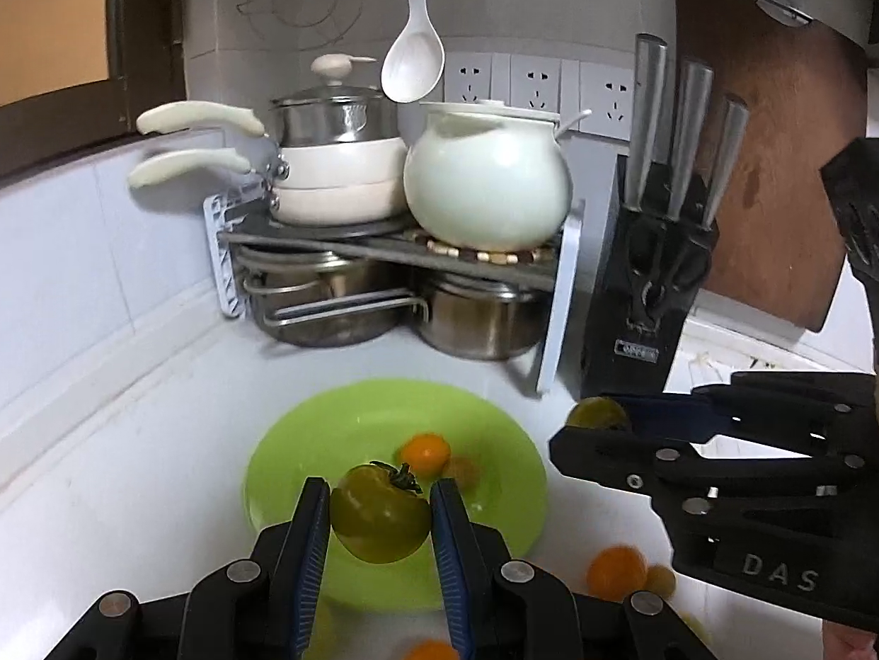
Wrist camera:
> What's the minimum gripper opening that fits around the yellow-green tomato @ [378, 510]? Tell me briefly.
It measures about 1.0 inches.
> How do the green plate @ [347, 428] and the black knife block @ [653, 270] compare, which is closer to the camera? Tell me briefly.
The black knife block is nearer.
